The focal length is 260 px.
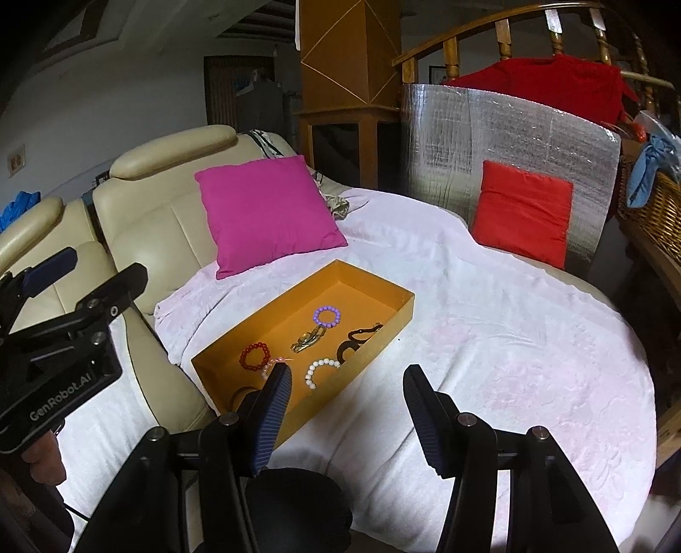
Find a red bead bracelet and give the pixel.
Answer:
[254,355]

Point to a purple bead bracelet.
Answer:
[326, 316]

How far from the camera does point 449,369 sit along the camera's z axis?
40.0 centimetres

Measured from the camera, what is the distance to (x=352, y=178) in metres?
1.130

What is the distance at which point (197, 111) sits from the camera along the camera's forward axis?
291.4 centimetres

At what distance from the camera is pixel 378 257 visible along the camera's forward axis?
0.714 metres

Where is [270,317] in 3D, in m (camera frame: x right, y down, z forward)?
(-0.143, 0.033, 0.488)

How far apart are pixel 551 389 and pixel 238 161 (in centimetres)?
119.0

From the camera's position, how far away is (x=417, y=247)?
0.749m

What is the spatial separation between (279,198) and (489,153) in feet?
2.928

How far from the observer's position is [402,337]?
0.471 metres

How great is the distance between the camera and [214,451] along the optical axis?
0.062m

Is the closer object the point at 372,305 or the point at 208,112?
the point at 372,305

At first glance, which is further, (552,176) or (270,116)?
(270,116)

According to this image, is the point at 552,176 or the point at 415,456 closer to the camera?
the point at 415,456

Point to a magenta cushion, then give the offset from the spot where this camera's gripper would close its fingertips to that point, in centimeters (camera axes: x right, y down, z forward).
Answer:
[268, 215], offset (-21.6, -27.5, 56.7)

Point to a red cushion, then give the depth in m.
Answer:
(521,215), 0.787 m

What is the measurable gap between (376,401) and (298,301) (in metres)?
0.259

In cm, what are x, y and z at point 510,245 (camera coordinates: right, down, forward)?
(60.3, -19.8, 80.5)

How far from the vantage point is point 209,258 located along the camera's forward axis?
0.709 m

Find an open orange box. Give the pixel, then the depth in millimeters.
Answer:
(396, 294), 488 millimeters

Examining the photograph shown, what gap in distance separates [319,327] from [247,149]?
0.890 metres

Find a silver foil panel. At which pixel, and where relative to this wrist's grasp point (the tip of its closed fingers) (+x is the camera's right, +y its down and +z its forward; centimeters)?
(502,131), offset (65.3, -73.7, 64.6)
